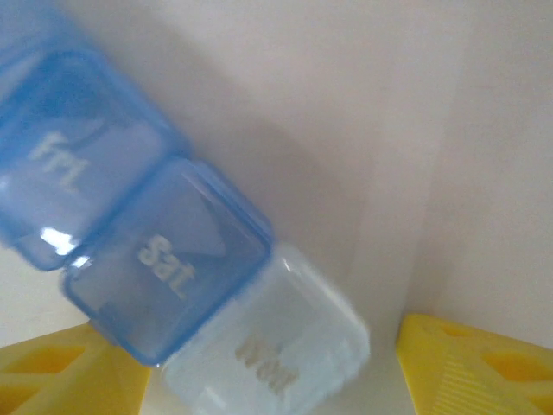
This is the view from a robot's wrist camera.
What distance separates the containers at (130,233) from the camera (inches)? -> Its depth is about 2.6 inches.
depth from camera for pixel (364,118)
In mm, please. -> Roughly 83 millimetres.
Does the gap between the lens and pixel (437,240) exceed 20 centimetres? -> no
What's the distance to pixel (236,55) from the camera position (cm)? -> Estimated at 8.2 centimetres.
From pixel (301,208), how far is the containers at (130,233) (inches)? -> Roughly 1.6 inches.
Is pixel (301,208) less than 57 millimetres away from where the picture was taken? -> no
